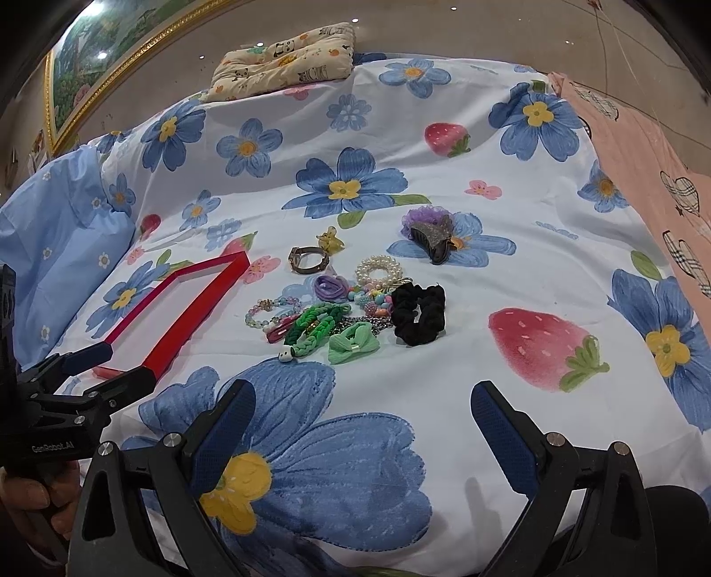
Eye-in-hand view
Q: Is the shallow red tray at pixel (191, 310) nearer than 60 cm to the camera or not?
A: Yes
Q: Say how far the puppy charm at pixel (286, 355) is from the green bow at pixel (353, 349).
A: 6.1 cm
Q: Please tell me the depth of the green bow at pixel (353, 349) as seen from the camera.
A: 23.0 cm
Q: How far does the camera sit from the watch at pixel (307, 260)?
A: 40.7 cm
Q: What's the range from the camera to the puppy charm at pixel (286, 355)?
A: 23.6 cm
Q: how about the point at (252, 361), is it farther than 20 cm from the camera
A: Yes
